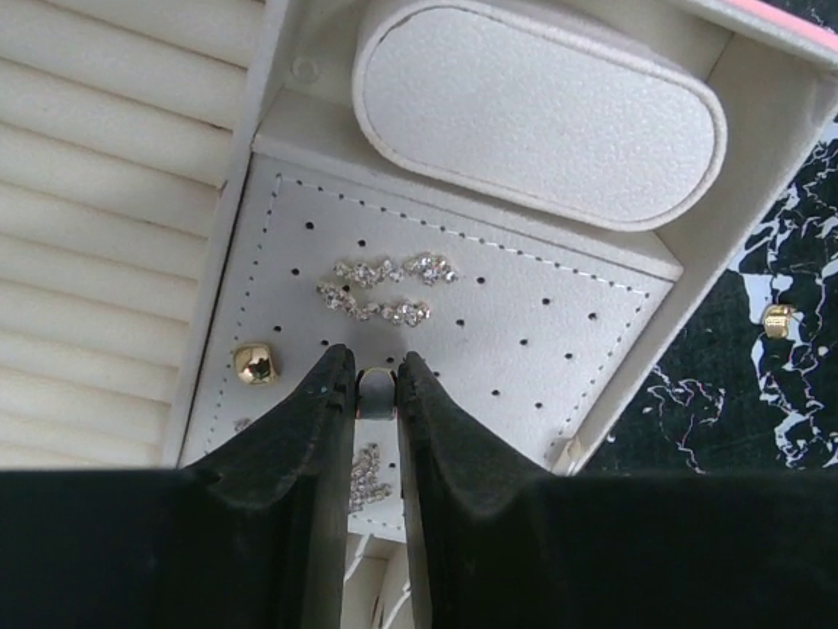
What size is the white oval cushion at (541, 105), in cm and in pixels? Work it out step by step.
Actual span ≈ 7.0 cm
Edge pixels: (358, 50), (720, 160)
Span in the image = √((720 - 358)² + (160 - 50)²) = 378 px
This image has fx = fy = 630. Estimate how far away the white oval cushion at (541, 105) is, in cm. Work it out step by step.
Depth = focal length × actual span / span in the image = 630 × 7.0 / 378 = 11.7 cm
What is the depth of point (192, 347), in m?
0.152
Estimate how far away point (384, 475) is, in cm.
17.3
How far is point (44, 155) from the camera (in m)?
0.134
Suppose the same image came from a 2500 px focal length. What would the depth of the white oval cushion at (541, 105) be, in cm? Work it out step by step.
Depth = focal length × actual span / span in the image = 2500 × 7.0 / 378 = 46.3 cm
